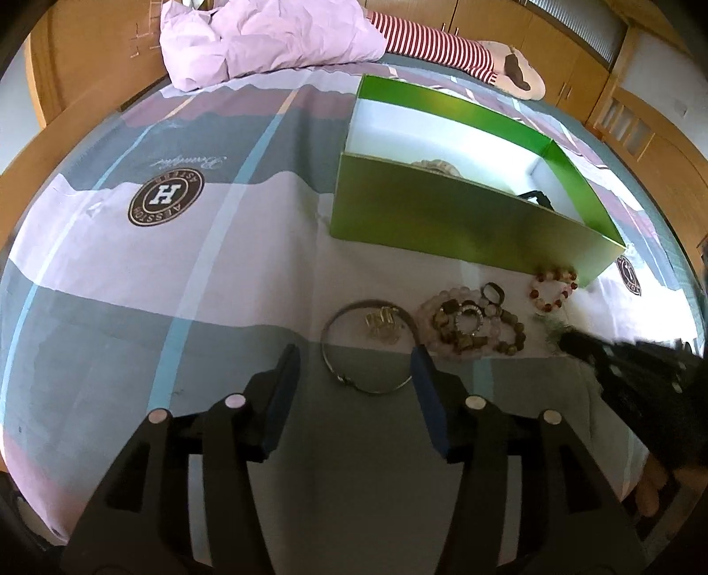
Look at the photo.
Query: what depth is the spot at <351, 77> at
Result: The camera is 17.3 inches from the spot at <351, 77>.
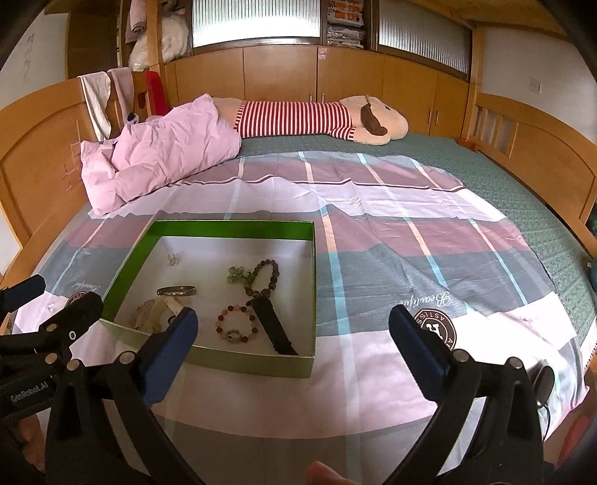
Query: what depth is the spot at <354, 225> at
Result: The camera is 16.5 inches from the spot at <354, 225>.
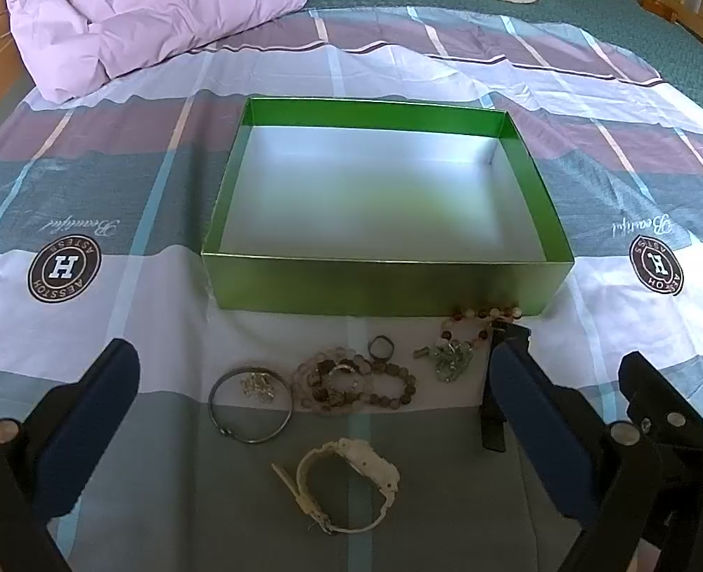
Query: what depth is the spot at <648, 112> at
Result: The camera is 23.2 inches from the spot at <648, 112>.
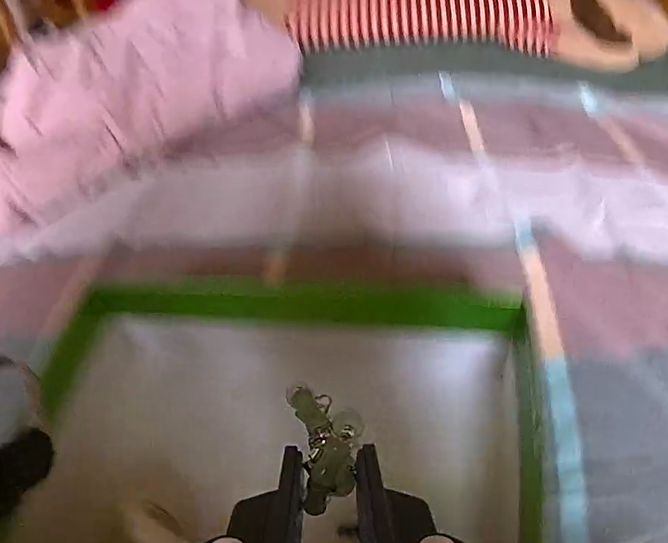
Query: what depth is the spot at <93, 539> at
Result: The camera is 8.5 inches from the spot at <93, 539>.
